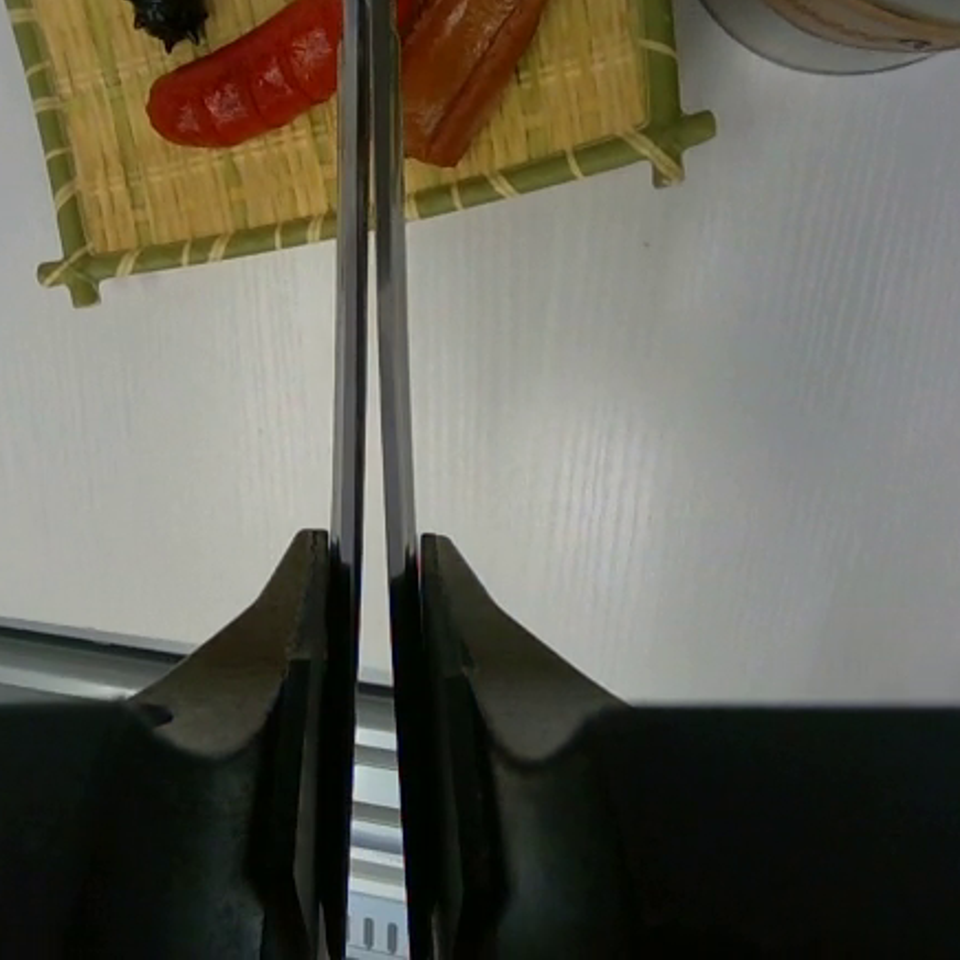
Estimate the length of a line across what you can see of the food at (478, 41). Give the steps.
Real size: about 3.1 cm
Edge pixels: (421, 13), (516, 60)
Size in the image = sqrt((516 - 421)^2 + (60 - 13)^2) = 106 px
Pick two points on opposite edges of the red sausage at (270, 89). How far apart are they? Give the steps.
Real size: about 2.8 cm
Edge pixels: (239, 38), (290, 120)
Size in the image = sqrt((290 - 239)^2 + (120 - 38)^2) = 97 px
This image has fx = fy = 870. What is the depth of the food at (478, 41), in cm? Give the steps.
Distance = focal length * real size / size in the image = 870 * 3.1 / 106 = 25.4 cm
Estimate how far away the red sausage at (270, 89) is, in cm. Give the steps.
Distance = focal length * real size / size in the image = 870 * 2.8 / 97 = 25.1 cm
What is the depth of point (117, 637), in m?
0.375
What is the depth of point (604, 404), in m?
0.292
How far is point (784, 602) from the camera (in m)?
0.298
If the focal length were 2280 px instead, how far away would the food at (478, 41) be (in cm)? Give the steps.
Distance = focal length * real size / size in the image = 2280 * 3.1 / 106 = 66.7 cm
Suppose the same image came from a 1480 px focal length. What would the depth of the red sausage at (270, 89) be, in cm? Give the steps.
Distance = focal length * real size / size in the image = 1480 * 2.8 / 97 = 42.7 cm
